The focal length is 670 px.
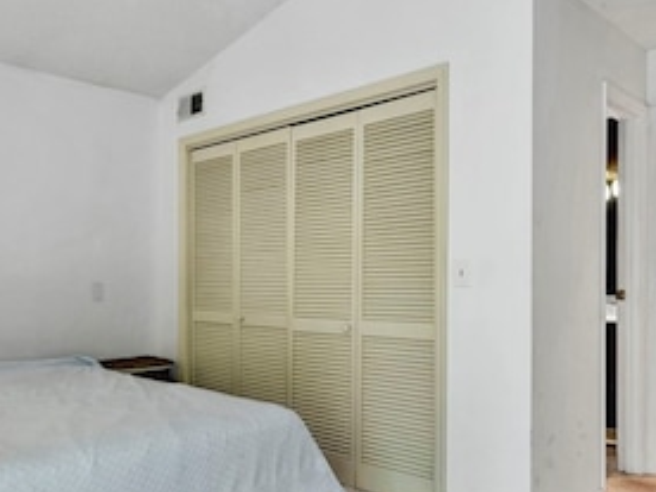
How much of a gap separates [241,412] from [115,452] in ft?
1.92

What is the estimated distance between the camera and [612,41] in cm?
381

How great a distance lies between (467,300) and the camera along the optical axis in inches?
125

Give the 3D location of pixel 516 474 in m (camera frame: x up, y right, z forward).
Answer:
(-0.97, 0.75, 2.98)

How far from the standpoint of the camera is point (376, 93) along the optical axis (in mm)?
3542

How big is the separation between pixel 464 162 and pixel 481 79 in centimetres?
35

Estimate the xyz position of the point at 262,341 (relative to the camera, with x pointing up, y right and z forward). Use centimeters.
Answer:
(-58, -41, 401)

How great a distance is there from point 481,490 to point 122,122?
311 cm

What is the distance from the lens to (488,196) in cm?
315

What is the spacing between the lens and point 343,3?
3702mm

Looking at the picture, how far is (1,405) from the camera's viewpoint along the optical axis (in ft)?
7.28

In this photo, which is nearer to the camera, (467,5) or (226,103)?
(467,5)

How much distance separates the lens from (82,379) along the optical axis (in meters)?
2.90

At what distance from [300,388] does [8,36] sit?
8.43ft

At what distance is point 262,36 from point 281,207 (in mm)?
1017

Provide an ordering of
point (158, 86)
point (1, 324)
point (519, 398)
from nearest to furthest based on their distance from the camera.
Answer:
point (519, 398)
point (1, 324)
point (158, 86)

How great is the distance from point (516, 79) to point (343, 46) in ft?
3.19

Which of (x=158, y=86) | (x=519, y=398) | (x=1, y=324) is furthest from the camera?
(x=158, y=86)

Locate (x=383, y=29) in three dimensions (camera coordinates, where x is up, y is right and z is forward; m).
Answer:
(1.05, 0.23, 3.55)

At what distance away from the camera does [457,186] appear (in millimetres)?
3245

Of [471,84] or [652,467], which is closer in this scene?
[471,84]

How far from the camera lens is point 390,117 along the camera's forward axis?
351 cm

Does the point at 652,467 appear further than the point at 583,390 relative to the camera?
Yes
